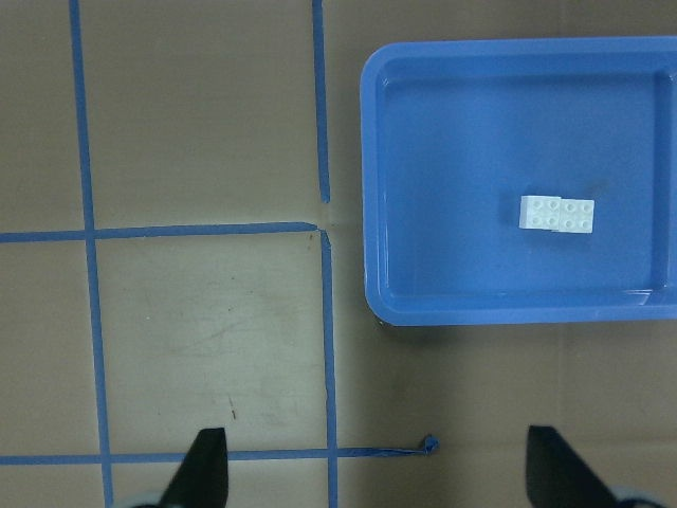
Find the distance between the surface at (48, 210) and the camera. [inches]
19.9 in.

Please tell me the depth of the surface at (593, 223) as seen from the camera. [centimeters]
49.8 cm.

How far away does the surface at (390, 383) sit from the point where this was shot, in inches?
20.2 in.

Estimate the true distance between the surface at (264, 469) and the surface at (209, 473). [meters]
0.434 m.

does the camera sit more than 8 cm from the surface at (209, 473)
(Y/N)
Y.

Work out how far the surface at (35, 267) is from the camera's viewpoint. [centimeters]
50.9 cm.

